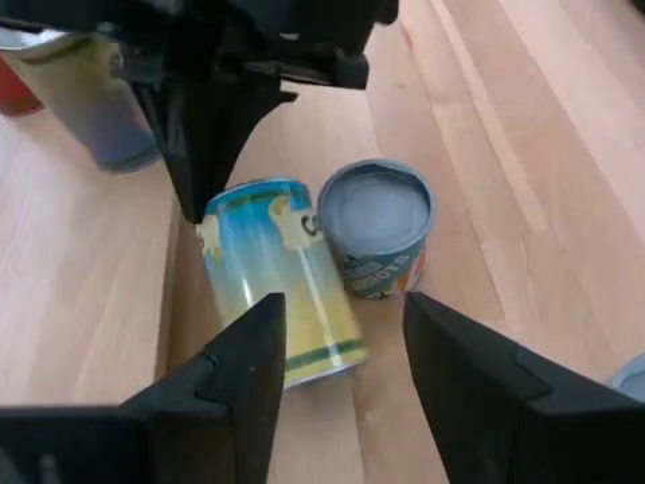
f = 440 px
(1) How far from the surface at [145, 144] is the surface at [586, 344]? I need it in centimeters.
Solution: Approximately 30 centimeters.
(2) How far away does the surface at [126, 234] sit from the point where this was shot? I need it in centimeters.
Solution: Looks like 27 centimeters.
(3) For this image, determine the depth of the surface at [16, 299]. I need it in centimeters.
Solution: 25 centimeters.
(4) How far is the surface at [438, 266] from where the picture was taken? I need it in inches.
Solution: The surface at [438, 266] sits about 11 inches away.
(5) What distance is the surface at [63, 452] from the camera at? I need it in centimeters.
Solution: 3 centimeters from the camera.
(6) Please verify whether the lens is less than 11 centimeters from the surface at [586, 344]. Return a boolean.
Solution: false
